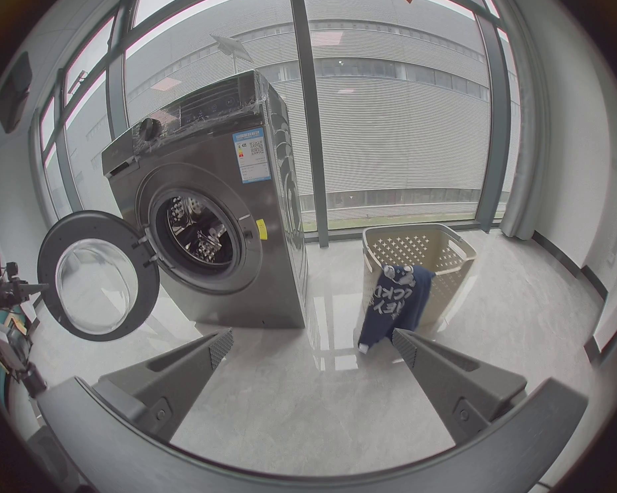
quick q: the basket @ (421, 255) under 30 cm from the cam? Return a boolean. False
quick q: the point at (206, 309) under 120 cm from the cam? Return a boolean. True
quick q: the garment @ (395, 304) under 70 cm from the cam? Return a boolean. True
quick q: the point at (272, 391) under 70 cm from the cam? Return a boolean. True
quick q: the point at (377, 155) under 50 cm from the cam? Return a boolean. False
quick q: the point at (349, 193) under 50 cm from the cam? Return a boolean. False
